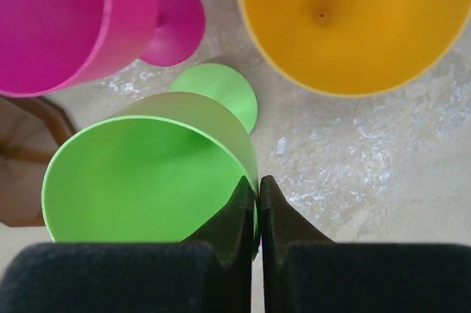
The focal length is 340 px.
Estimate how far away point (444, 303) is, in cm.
3.1
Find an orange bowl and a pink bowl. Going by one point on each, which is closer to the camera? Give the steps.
Orange bowl: pixel (350, 15), depth ≈ 20.5 cm
Pink bowl: pixel (52, 10), depth ≈ 17.2 cm
Compare the depths: 17.2 < 20.5
Answer: pink bowl
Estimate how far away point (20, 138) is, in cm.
30.5
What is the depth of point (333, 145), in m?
0.30
